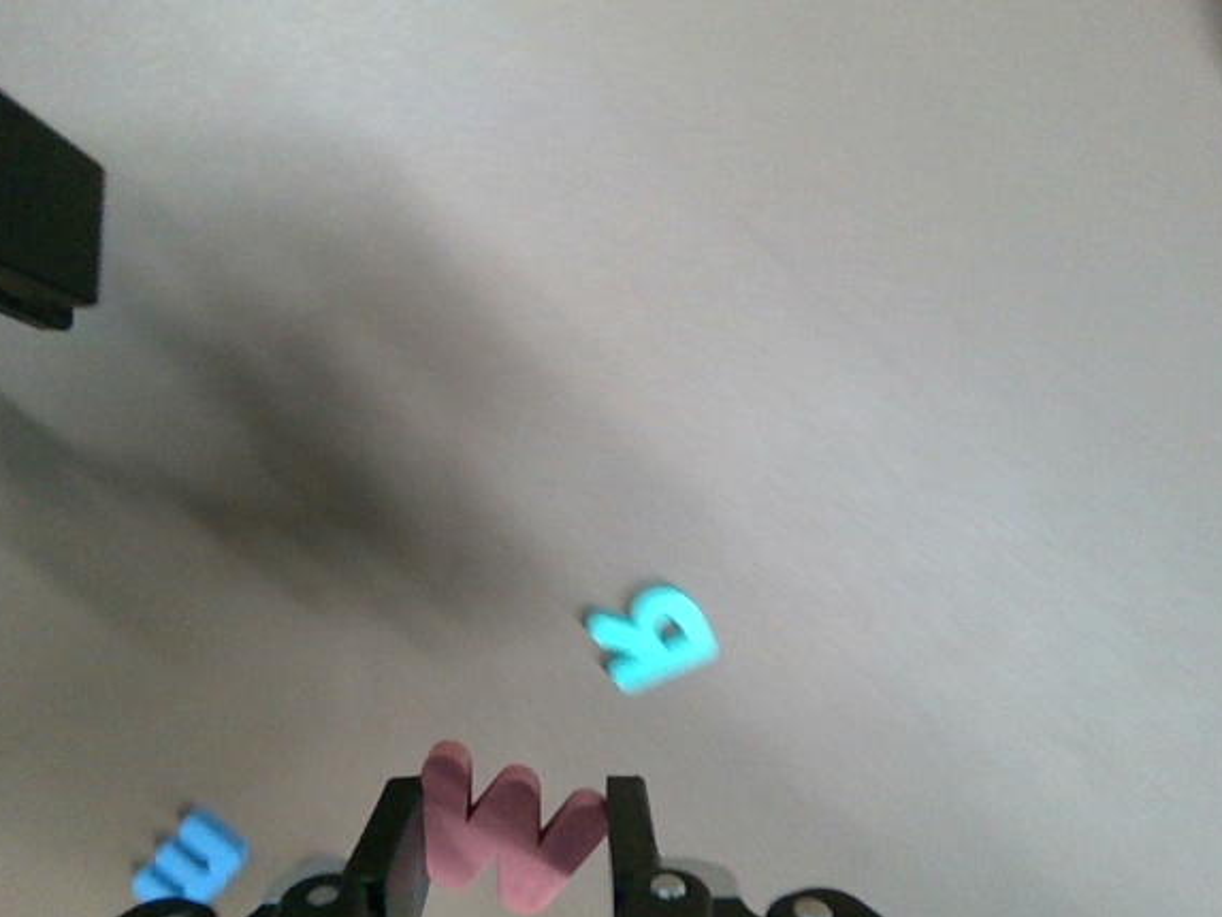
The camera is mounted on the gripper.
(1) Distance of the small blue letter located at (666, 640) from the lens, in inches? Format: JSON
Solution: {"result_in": 10.4}
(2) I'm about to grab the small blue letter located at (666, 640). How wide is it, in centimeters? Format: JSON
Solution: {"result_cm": 3.1}
